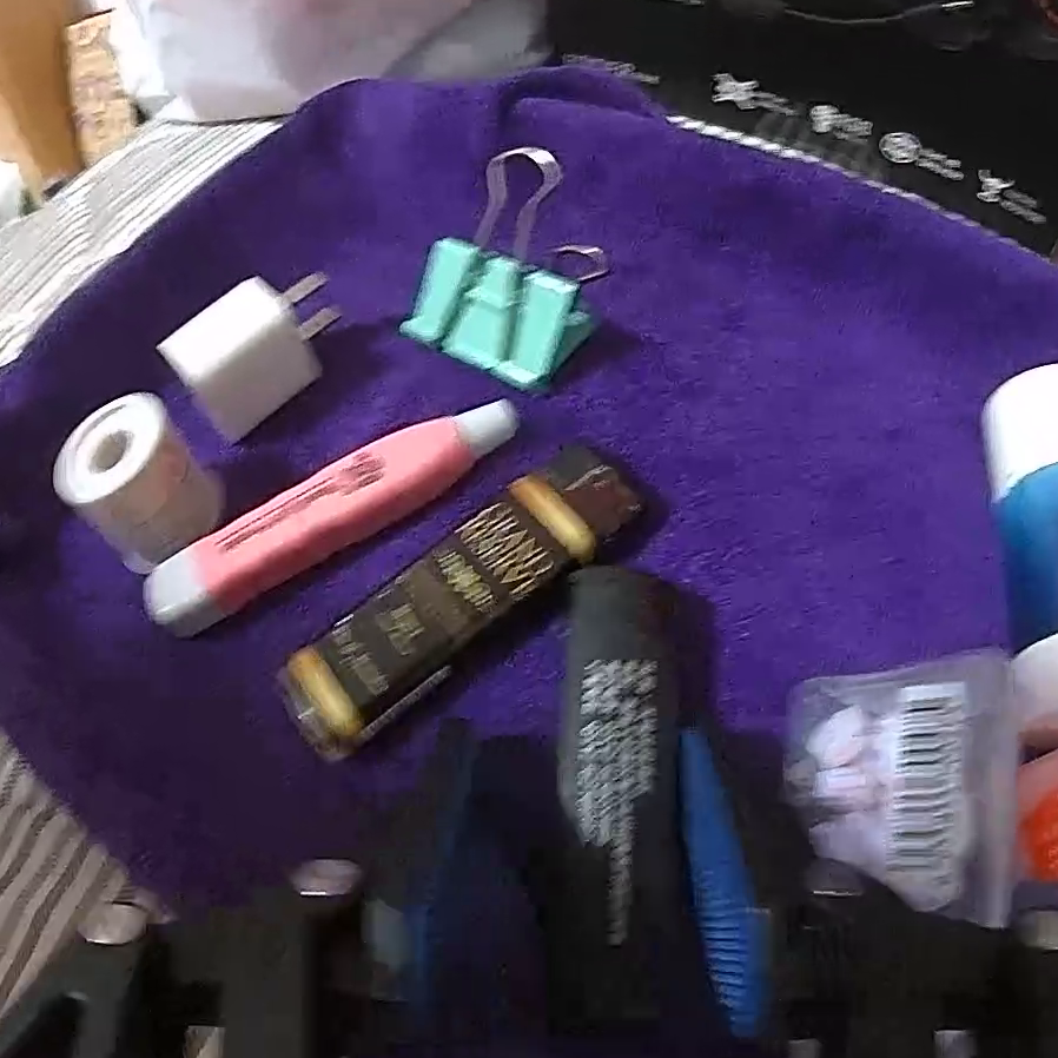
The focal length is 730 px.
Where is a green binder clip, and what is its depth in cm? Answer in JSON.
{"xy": [502, 308], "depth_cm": 16.3}
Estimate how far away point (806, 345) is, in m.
0.171
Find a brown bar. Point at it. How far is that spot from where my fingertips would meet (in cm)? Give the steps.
Where the fingertips would meet: pixel (587, 755), depth ~ 12.9 cm
Brown bar: pixel (461, 602), depth ~ 13.2 cm
Forward = object depth - fingertip depth = 13.2 - 12.9 = 0.3 cm
Right of the fingertips ~ -2.3 cm
Down from the fingertips ~ -2.8 cm
Straight-line distance = sqrt(forward**2 + right**2 + down**2) = sqrt(0.3**2 + (-2.3)**2 + (-2.8)**2) = 3.6 cm
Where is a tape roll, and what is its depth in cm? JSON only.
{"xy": [131, 473], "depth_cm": 12.8}
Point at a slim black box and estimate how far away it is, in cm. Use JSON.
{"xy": [620, 699], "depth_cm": 12.0}
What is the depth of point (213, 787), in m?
0.125
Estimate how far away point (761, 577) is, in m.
0.143
